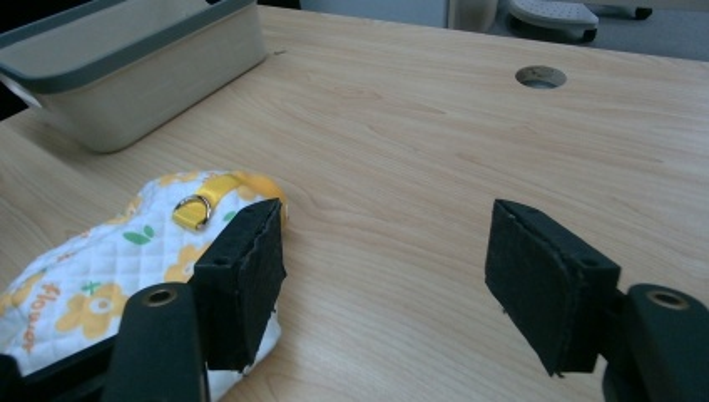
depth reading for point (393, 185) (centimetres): 29.3
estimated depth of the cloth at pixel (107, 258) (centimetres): 18.9
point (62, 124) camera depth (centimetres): 36.2
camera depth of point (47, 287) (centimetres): 17.6
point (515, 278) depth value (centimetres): 8.7
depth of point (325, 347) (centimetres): 20.8
